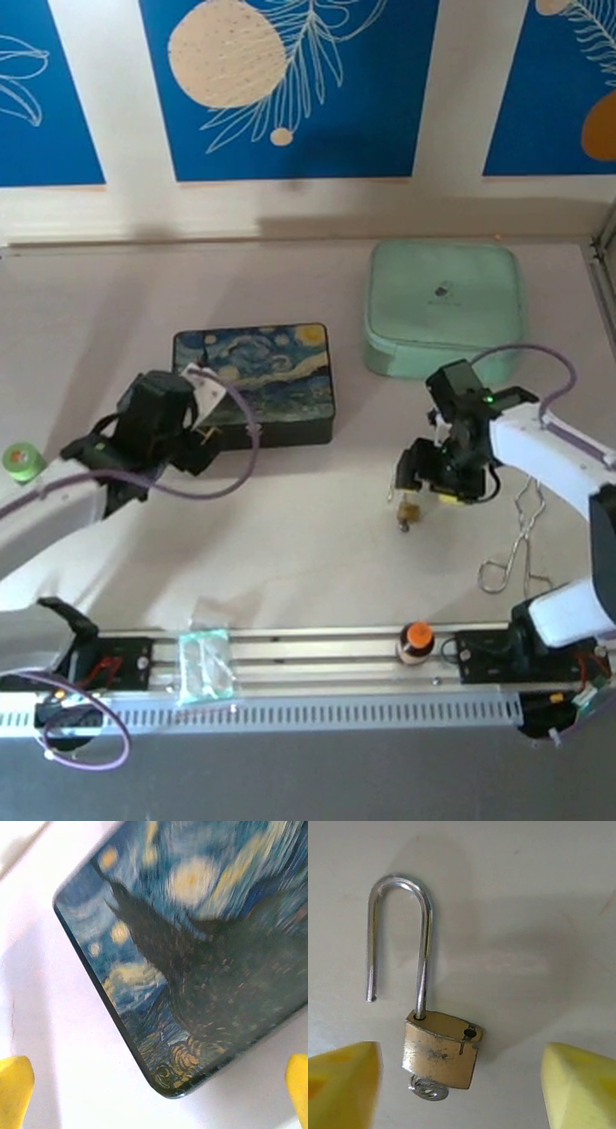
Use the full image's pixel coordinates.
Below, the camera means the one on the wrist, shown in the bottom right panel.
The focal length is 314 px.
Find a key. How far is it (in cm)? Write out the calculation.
Position in the image: (428, 1090)
Edge pixels: (410, 1082), (446, 1097)
Size in pixels = sqrt((446 - 410)^2 + (1097 - 1082)^2) = 39 px
Actual size: about 1.8 cm
Depth = focal length * actual size / size in pixels = 314 * 1.8 / 39 = 14.5 cm
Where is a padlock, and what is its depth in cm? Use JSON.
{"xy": [440, 1053], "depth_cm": 12.1}
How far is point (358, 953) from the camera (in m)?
0.126
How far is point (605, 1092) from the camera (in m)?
0.066
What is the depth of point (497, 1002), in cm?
11.8
